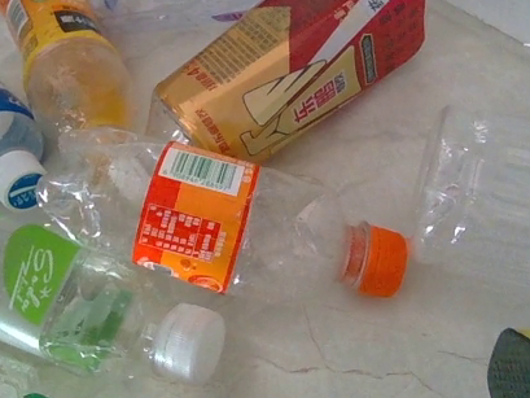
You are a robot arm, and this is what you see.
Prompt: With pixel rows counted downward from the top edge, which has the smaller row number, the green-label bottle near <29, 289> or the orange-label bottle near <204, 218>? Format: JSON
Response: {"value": "the orange-label bottle"}

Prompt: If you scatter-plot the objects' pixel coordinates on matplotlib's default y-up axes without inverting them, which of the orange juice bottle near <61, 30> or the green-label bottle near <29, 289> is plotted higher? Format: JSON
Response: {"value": "the green-label bottle"}

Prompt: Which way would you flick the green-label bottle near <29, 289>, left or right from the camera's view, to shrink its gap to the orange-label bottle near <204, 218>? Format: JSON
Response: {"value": "right"}

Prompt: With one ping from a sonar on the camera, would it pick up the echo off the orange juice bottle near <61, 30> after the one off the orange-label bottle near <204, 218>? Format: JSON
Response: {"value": "yes"}

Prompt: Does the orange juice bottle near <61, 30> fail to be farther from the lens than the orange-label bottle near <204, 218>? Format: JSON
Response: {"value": "no"}

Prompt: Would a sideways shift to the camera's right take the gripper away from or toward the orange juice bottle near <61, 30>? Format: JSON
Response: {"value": "away from"}

